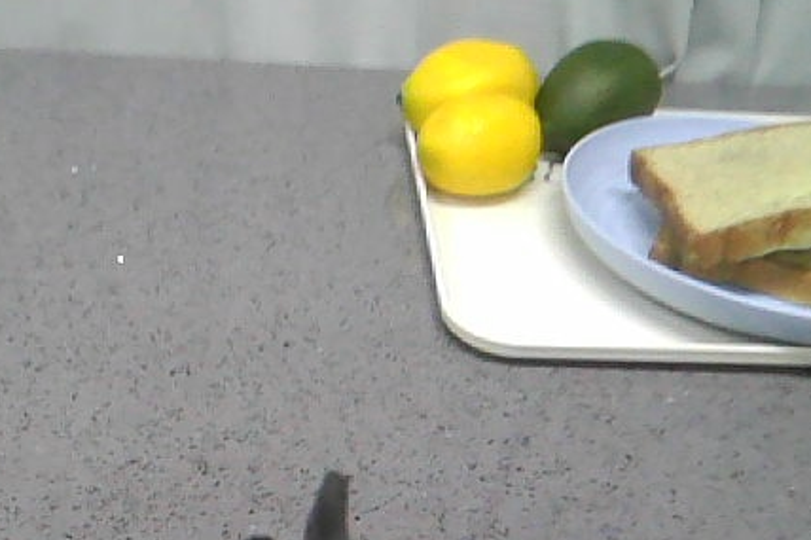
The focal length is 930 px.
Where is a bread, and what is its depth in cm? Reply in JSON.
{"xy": [753, 192], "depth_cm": 45.3}
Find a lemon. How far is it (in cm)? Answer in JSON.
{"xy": [467, 67], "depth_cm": 54.9}
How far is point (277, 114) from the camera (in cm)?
63.3
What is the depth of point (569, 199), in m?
0.483
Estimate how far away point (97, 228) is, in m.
0.512
